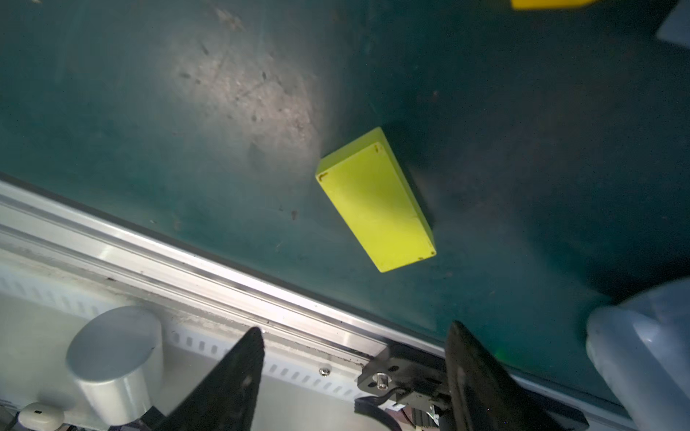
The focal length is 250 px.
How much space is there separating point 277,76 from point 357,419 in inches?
13.14

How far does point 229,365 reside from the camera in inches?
3.06

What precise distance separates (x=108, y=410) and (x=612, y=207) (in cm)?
32.1

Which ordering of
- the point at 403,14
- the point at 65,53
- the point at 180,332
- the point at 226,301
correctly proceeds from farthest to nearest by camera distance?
1. the point at 180,332
2. the point at 226,301
3. the point at 65,53
4. the point at 403,14

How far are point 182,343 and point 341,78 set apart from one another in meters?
0.25

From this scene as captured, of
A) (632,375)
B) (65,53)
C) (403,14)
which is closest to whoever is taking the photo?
(403,14)

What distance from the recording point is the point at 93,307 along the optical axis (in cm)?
20.4

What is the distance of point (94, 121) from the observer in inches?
4.46

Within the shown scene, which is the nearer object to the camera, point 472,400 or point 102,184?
point 472,400

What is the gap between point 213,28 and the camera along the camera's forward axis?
8.5cm

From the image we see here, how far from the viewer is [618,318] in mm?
129

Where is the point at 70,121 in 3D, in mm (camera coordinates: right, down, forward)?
(-128, -41, 115)

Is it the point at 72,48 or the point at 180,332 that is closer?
the point at 72,48

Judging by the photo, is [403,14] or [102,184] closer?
[403,14]

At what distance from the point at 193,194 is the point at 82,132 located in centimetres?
5.4

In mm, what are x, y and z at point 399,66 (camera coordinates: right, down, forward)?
(20, -51, 85)

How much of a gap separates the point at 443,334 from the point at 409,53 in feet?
0.58

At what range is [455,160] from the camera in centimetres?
10.4

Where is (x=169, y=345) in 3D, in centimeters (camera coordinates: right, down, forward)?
(-15.8, 10.8, 23.3)

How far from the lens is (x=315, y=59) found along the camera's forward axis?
0.09 metres

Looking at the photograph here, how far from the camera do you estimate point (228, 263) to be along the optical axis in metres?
0.16

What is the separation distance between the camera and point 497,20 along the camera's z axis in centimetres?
7.4

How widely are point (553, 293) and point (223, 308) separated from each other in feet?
0.73
